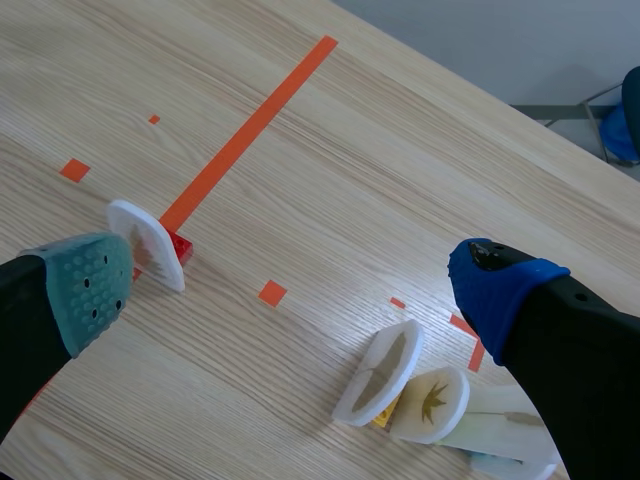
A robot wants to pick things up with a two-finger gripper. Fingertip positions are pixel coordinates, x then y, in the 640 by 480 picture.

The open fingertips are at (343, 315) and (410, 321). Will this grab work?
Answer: No

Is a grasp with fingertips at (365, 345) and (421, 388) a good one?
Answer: Yes

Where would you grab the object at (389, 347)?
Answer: [[364, 350], [418, 387]]

